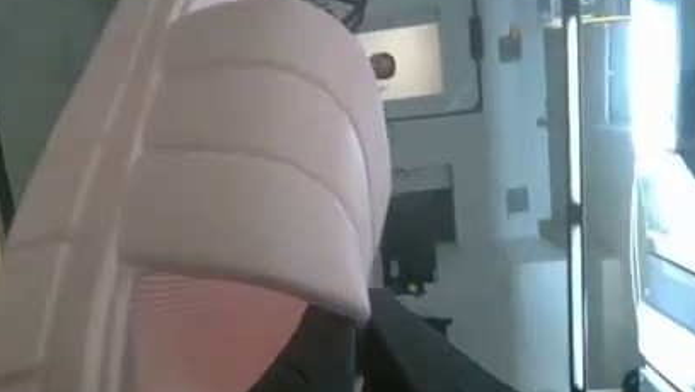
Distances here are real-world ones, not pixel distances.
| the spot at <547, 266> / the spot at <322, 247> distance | 4.13 m |
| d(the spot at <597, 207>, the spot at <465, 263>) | 0.94 m |
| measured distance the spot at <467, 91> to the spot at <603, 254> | 1.46 m |
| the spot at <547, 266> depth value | 3.97 m |
